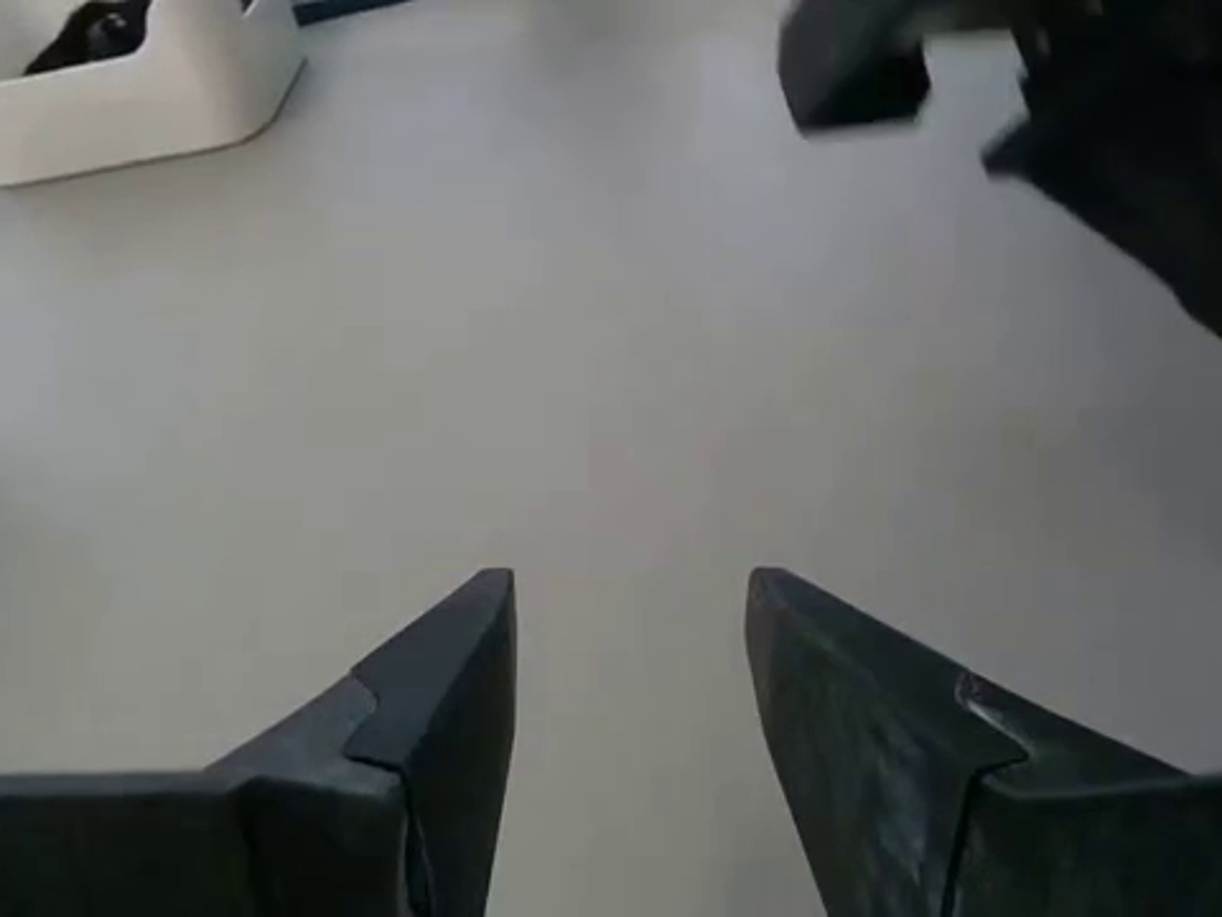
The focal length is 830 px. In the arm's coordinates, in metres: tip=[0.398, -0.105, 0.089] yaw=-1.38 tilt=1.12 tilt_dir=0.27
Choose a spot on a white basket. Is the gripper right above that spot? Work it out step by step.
White basket: pixel (176, 100)
Spot straight below the gripper: (674, 850)
Error right in the picture: about -0.218 m
Error up in the picture: about 0.370 m
Picture right, in the arm's axes = (cos(yaw), sin(yaw)) = (cos(-1.38), sin(-1.38)) = (0.190, -0.982)
Picture up, in the arm's axes = (-sin(yaw), cos(yaw)) = (0.982, 0.190)
Move = error right * picture right + error up * picture up = -0.218 * (0.190, -0.982) + 0.370 * (0.982, 0.190) = (0.322, 0.284) m
New position = tip + move = (0.398, -0.105) + (0.322, 0.284) = (0.720, 0.179) m
Length of the move = sqrt(0.322^2 + 0.284^2) = 0.429 m
Lined up (within 0.02 m)? 0.429 >= 0.02, so no
